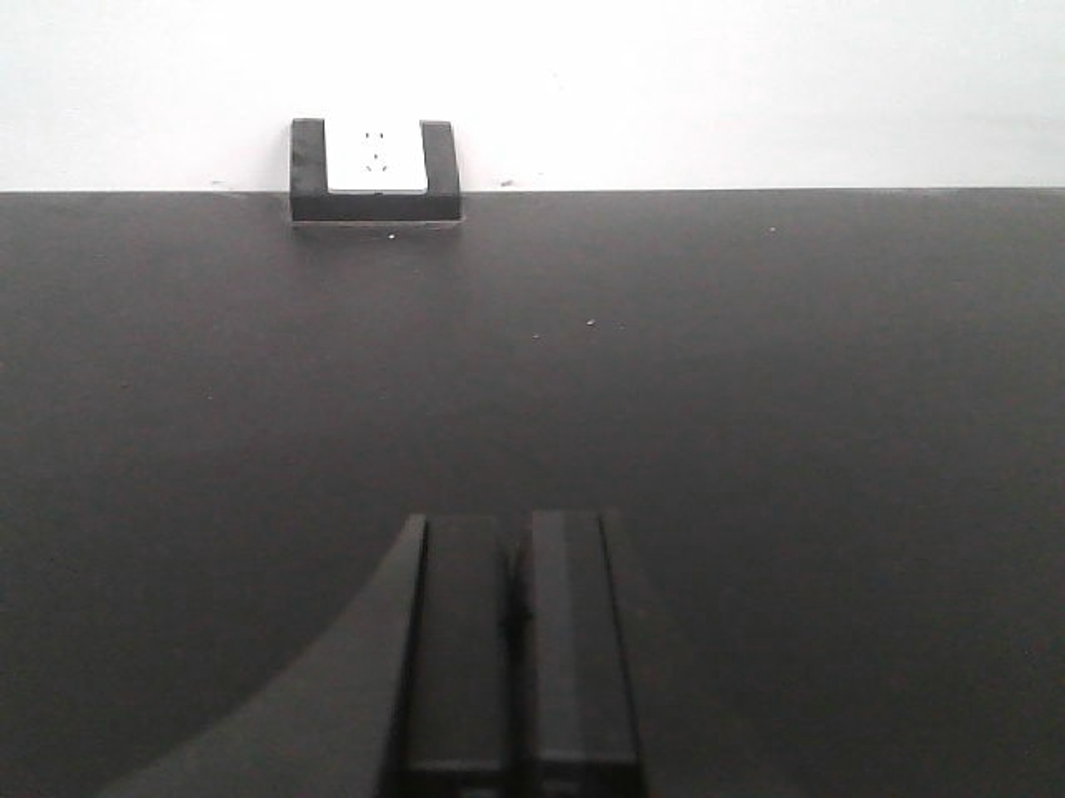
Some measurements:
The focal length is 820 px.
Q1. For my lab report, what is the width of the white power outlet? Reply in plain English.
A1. My estimate is 8.5 centimeters.

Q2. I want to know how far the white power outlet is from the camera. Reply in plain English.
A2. The depth is 73.4 centimeters.

